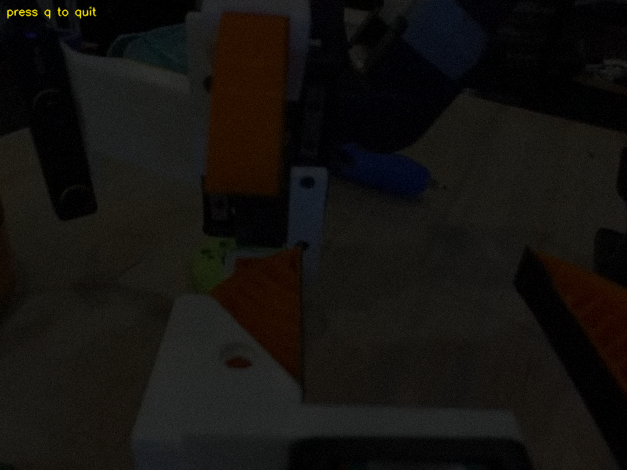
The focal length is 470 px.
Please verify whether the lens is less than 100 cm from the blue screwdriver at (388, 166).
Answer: Yes
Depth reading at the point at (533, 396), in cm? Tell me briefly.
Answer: I'd say 35.1 cm.
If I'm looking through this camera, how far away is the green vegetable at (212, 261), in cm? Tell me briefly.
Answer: Its depth is about 41.0 cm.
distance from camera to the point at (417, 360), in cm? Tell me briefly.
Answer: About 36.9 cm.
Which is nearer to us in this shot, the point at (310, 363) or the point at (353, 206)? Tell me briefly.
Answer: The point at (310, 363), it seems.
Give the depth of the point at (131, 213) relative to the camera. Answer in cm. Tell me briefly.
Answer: The camera is 49.0 cm from the point at (131, 213).
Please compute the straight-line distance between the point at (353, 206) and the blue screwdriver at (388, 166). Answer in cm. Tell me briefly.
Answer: 6.5 cm
